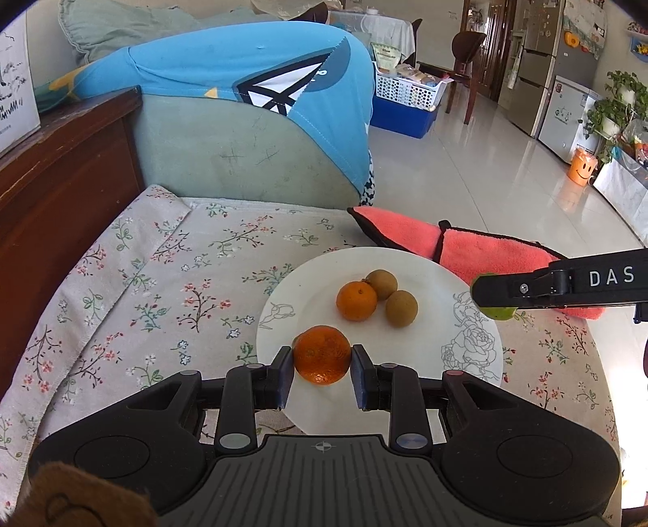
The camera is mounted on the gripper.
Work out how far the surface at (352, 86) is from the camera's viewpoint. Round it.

It's 28 centimetres away.

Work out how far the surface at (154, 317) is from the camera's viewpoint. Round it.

It's 25 centimetres away.

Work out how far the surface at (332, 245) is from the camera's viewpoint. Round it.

It's 34 centimetres away.

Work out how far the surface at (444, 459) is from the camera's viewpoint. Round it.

It's 5 centimetres away.

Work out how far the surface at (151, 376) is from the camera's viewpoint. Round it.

It's 21 centimetres away.

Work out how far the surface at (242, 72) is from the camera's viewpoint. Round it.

It's 27 centimetres away.

